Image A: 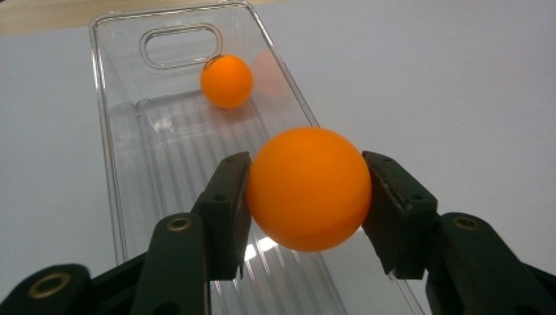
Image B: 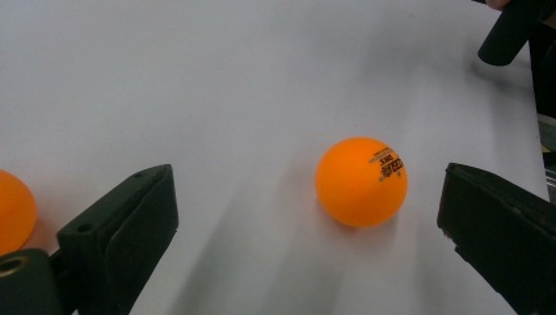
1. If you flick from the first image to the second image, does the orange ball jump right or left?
Right.
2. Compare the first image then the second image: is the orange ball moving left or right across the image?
Right.
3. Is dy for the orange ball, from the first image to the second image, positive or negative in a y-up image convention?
Negative.
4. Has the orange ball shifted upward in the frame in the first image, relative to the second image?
Yes.
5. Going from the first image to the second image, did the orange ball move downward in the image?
Yes.
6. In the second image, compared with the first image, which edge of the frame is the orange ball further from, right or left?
Left.
